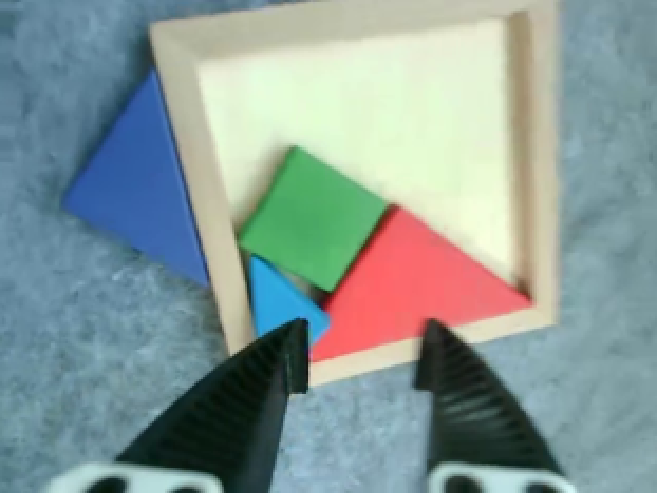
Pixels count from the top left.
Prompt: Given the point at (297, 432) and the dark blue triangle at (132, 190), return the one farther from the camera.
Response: the point at (297, 432)

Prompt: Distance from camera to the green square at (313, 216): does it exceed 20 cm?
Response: nope

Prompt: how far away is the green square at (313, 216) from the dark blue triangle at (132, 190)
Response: about 5.3 cm

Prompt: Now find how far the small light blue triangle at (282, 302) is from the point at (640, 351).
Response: about 16.2 cm

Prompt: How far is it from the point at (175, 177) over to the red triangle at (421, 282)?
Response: about 8.7 cm

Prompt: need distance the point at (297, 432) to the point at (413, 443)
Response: about 4.9 cm

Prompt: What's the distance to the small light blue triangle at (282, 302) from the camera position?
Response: about 15.1 cm

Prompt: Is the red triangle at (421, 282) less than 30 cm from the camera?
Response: yep

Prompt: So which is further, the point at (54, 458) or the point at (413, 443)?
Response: the point at (413, 443)

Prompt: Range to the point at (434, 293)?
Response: about 16.4 cm

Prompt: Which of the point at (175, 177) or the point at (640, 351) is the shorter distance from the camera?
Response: the point at (175, 177)

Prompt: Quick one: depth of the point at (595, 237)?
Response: about 18.3 cm

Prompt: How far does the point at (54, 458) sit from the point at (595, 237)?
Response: about 21.2 cm

